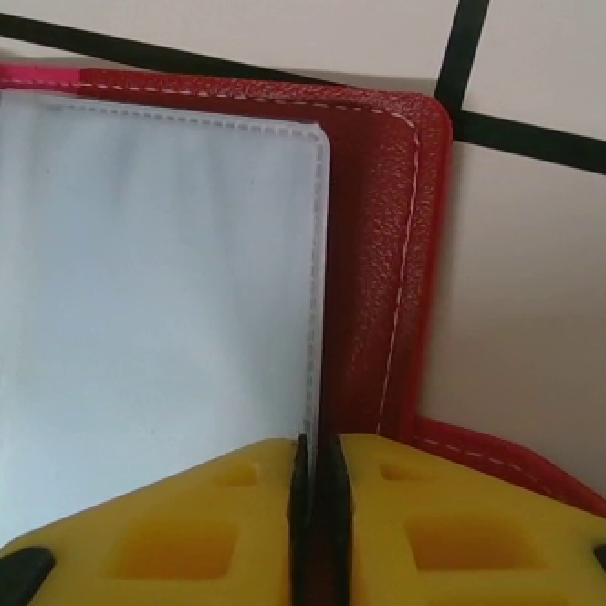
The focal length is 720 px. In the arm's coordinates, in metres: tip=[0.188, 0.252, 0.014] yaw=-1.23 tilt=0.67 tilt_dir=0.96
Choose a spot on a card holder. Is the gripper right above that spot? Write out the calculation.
Card holder: pixel (384, 283)
Where the gripper would land: (322, 474)
Offset right in the picture ≈ 0.009 m
Offset up in the picture ≈ 0.025 m
Picture right, in the arm's axes = (cos(yaw), sin(yaw)) = (cos(-1.23), sin(-1.23)) = (0.334, -0.942)
Picture up, in the arm's axes = (-sin(yaw), cos(yaw)) = (0.942, 0.334)
Move = offset right × picture right + offset up × picture up = 0.009 × (0.334, -0.942) + 0.025 × (0.942, 0.334) = (0.027, 0.000) m
New position = tip + move = (0.188, 0.252) + (0.027, 0.000) = (0.215, 0.252) m
Length of the move = √(0.027² + 0.000²) = 0.027 m
Lined up (within 0.02 m)? 0.027 ≥ 0.02, so no
